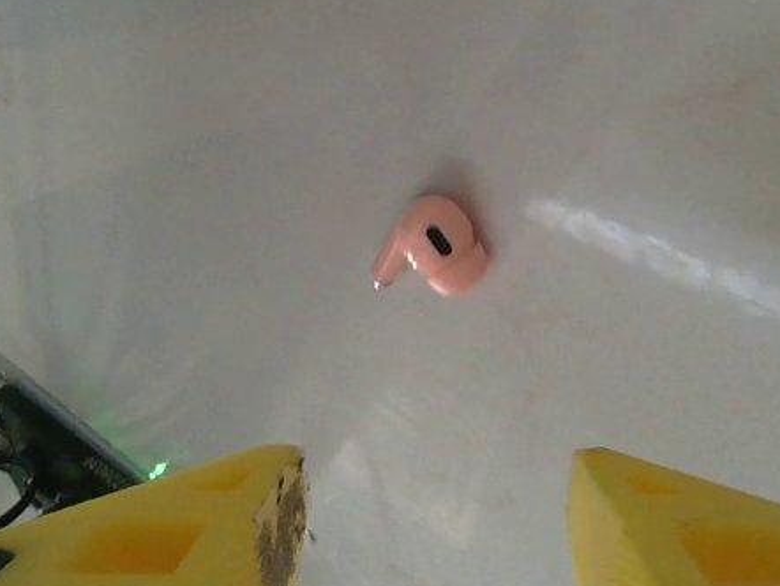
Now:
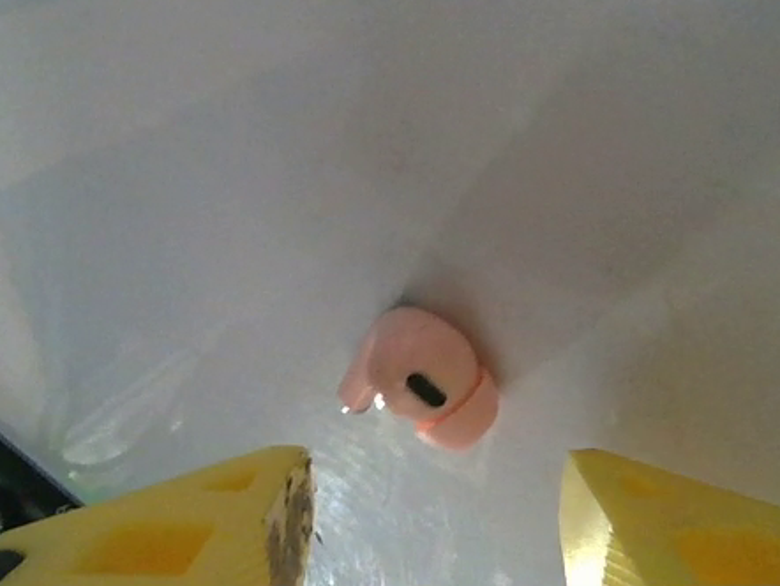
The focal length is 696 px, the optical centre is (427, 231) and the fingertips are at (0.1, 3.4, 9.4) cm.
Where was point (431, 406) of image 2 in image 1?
[441, 255]
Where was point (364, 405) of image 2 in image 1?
[391, 270]
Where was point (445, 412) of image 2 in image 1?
[452, 260]
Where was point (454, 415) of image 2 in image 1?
[458, 264]
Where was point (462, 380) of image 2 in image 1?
[463, 239]
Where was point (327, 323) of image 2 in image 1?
[360, 227]
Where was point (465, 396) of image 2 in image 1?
[465, 250]
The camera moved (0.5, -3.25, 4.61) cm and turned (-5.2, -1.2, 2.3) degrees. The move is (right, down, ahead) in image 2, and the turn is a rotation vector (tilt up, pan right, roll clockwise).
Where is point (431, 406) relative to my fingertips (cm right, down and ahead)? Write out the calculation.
In image 1: (441, 255)
Lens distortion: small
With the camera's turn undone = (441, 255) rotated by (5.2, 1.2, -2.3) degrees = (455, 191)
Parallax in y = 191 − 406 = -215 px
Pixels from centre = 191 − 231 = -40 px
Depth = (focal length × move down − pixels from centre × move ahead) ÷ parallax = (696 × (-3.25) − (-40) × 4.61) ÷ (-215) = (-2262 − (-184.4)) ÷ (-215) = -2077.6 ÷ (-215) = 9.7 cm
Right of the camera = (x − centre x) × depth ÷ focal length = (431 − 427) × 9.7 ÷ 696 = 0.1 cm
Down from the camera = (y − centre y) × depth ÷ focal length = (406 − 231) × 9.7 ÷ 696 = 2.4 cm
From the fingertips = (right, down, depth) − fingertips = (0.1, 2.4, 9.7) − (0.1, 3.4, 9.4) = (0.0, -1.0, 0.3) cm
Between the fingers? maybe
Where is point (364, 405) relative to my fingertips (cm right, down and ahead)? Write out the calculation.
In image 1: (391, 270)
Lens distortion: small
With the camera's turn undone = (391, 270) rotated by (5.2, 1.2, -2.3) degrees = (406, 208)
Parallax in y = 208 − 405 = -197 px
Pixels from centre = 208 − 231 = -23 px
Depth = (focal length × move down − pixels from centre × move ahead) ÷ parallax = (696 × (-3.25) − (-23) × 4.61) ÷ (-197) = (-2262 − (-106.03)) ÷ (-197) = -2155.97 ÷ (-197) = 10.9 cm
Right of the camera = (x − centre x) × depth ÷ focal length = (364 − 427) × 10.9 ÷ 696 = -1.0 cm
Down from the camera = (y − centre y) × depth ÷ focal length = (405 − 231) × 10.9 ÷ 696 = 2.7 cm
From the fingertips = (right, down, depth) − fingertips = (-1.0, 2.7, 10.9) − (0.1, 3.4, 9.4) = (-1.1, -0.7, 1.5) cm
Between the fingers? no
